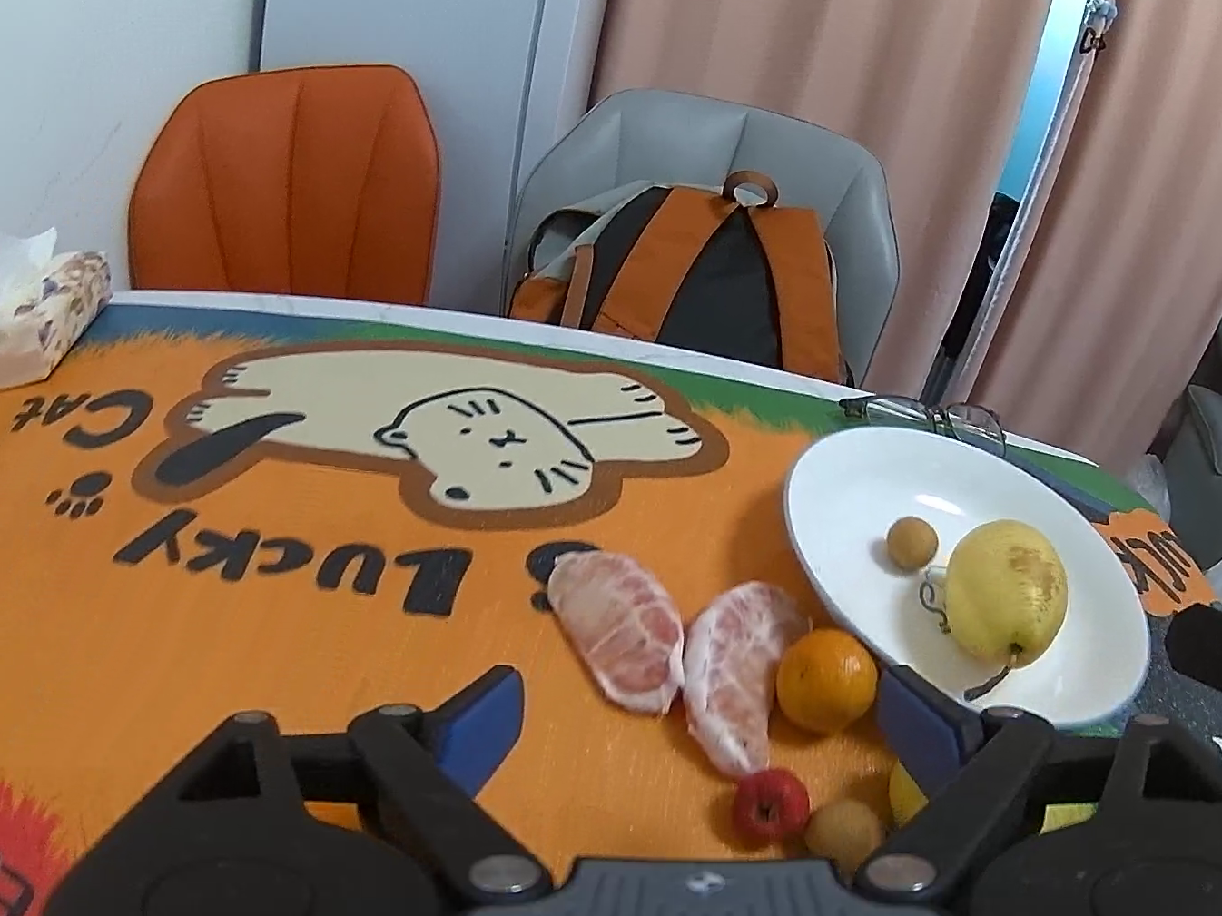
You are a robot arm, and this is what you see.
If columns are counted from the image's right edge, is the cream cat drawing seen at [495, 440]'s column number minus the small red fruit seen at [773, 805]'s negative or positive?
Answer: positive
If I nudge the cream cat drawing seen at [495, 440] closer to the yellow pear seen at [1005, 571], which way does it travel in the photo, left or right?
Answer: right
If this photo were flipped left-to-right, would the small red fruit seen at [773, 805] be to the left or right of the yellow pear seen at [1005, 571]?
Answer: right
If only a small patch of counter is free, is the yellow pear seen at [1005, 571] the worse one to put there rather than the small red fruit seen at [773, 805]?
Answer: yes
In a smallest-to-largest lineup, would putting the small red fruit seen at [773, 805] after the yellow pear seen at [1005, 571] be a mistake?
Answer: yes
